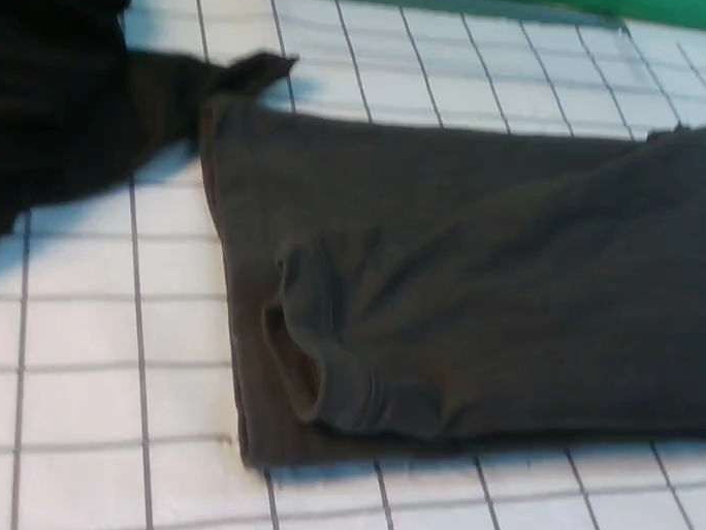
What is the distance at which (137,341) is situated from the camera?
427 millimetres

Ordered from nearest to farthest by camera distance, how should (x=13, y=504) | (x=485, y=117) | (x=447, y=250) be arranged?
1. (x=13, y=504)
2. (x=447, y=250)
3. (x=485, y=117)

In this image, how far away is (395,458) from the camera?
0.401 metres

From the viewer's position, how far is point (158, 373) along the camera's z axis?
418 millimetres

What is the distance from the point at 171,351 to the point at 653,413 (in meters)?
0.223

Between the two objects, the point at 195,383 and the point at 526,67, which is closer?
the point at 195,383

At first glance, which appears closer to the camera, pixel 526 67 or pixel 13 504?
pixel 13 504

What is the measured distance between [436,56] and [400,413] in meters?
0.341

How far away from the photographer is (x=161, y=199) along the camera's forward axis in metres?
0.494

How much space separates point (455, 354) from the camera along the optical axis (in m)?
0.413

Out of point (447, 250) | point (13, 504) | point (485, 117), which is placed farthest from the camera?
point (485, 117)

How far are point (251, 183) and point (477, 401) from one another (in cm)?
18.4

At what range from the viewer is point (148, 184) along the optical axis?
19.68 inches

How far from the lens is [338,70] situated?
60.8cm

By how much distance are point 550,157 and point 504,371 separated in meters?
0.217

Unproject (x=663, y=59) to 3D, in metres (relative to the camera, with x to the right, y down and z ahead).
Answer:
(0.244, -0.162, 0.721)

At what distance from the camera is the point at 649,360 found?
0.436 m

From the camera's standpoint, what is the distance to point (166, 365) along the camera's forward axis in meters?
0.421

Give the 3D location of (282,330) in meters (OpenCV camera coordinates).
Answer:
(-0.031, 0.029, 0.414)

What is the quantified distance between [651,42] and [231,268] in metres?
0.446

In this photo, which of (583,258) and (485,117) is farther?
(485,117)

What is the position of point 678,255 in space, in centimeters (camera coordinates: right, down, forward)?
(17.6, -0.5, 49.2)

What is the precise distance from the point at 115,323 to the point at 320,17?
0.302m
